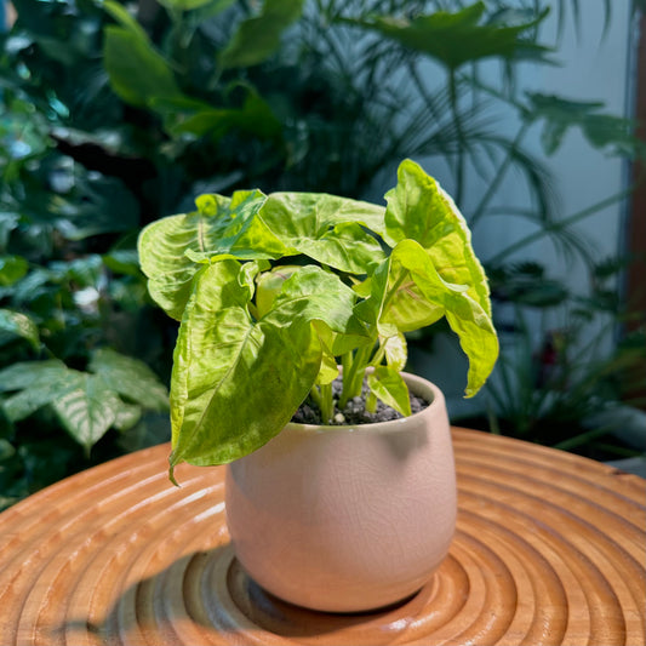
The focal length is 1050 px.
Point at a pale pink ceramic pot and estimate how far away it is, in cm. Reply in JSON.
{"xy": [347, 508], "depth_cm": 52.9}
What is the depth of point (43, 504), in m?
0.655
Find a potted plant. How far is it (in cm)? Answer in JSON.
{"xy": [321, 353], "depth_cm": 50.0}
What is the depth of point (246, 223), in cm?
51.4
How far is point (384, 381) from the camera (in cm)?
54.8
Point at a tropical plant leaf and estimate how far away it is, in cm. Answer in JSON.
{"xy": [234, 372], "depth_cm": 49.3}
